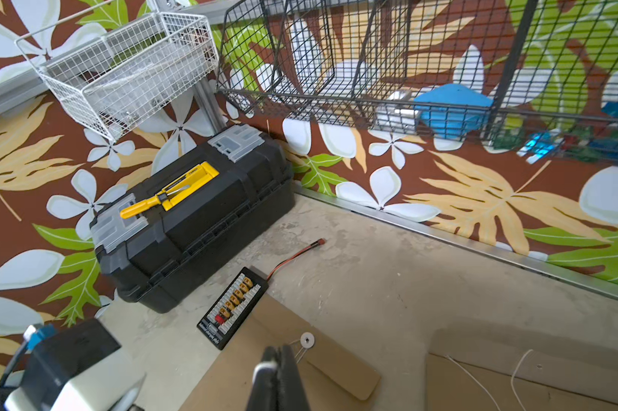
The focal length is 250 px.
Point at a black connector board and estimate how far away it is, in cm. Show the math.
Position in the image: (222, 320)
Edges: (219, 297), (246, 317)
Apparent size = √((246 - 219)² + (317 - 297)²) = 34 px
True size ≈ 6.9 cm
Distance from the camera = focal length × true size / apparent size = 250 × 6.9 / 34 = 50.7 cm
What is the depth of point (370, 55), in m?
0.38
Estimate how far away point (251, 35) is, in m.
0.47
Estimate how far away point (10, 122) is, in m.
0.42
